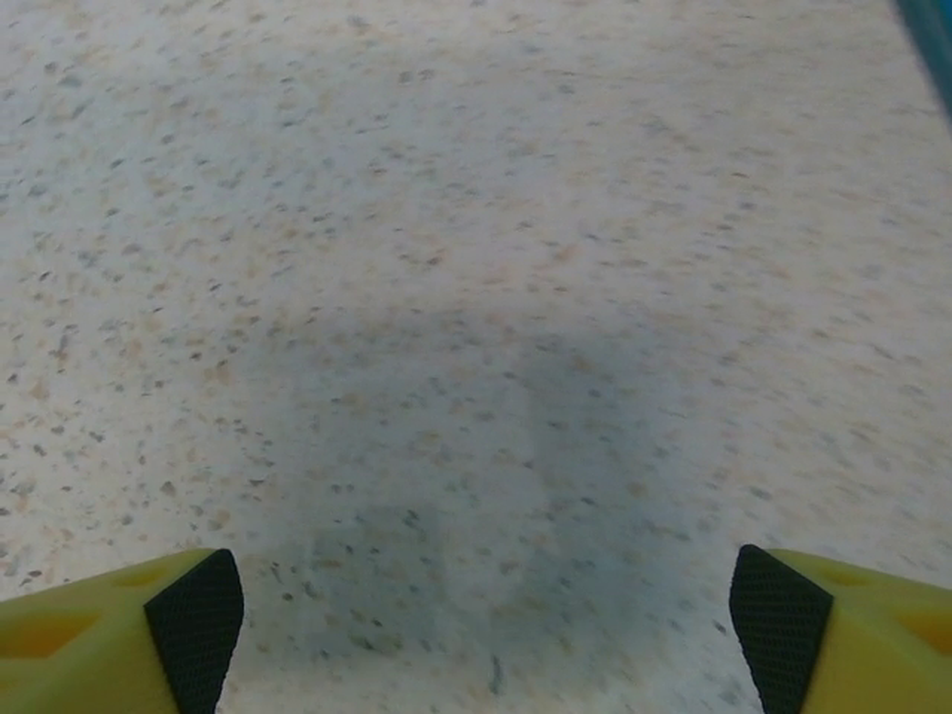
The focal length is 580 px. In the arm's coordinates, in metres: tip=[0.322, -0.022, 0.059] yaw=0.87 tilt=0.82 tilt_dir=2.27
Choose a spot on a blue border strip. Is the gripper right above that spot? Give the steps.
Blue border strip: pixel (920, 26)
Where the gripper would land: (452, 577)
Gap right in the picture: about 0.183 m
Gap up in the picture: about 0.202 m
Picture right, in the arm's axes = (cos(yaw), sin(yaw)) = (cos(0.87), sin(0.87)) = (0.645, 0.764)
Picture up, in the arm's axes = (-sin(yaw), cos(yaw)) = (-0.764, 0.645)
Move = gap right * picture right + gap up * picture up = 0.183 * (0.645, 0.764) + 0.202 * (-0.764, 0.645) = (-0.036, 0.270) m
Target = tip + move = (0.322, -0.022) + (-0.036, 0.270) = (0.286, 0.248) m
Distance to move = sqrt((-0.036)^2 + 0.270^2) = 0.272 m
Lined up (within 0.02 m)? 0.272 >= 0.02, so no
